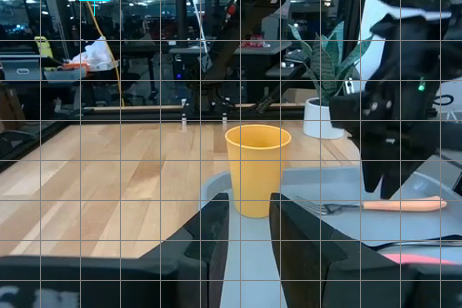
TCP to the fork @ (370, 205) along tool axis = 25.4 cm.
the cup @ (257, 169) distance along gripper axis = 22.1 cm.
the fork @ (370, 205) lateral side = Right.
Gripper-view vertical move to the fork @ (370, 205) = Down.
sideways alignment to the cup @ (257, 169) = Right by 3.2 cm.
